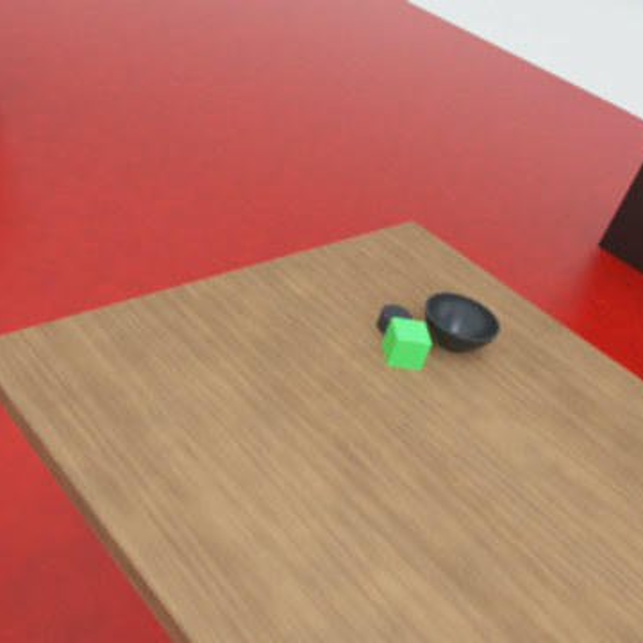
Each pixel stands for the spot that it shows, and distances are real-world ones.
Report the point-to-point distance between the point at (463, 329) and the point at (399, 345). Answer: 146 mm
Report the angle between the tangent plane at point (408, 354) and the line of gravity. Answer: 0 degrees
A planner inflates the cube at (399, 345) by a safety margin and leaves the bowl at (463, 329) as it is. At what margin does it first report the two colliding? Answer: 11 mm
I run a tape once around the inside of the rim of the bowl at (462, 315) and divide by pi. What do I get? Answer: 95 mm
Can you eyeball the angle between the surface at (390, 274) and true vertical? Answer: 90 degrees
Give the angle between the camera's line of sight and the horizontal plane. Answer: 35 degrees
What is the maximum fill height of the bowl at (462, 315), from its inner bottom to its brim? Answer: 42 mm
